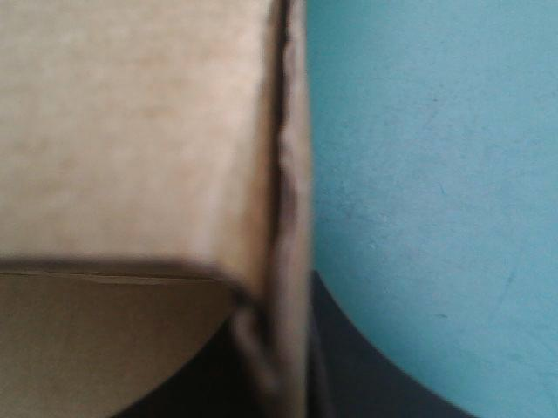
1. Which would the camera see as farther away: point column 520, row 269 or point column 354, row 40?
Point column 354, row 40.
2. Please report the distance between the lens and point column 445, row 177.
Approximately 0.237 metres.
3. From where this photo was taken, how far away is point column 465, row 134?
Approximately 0.242 metres.
4. Distance of point column 514, row 235 from the lens?
Approximately 0.221 metres.
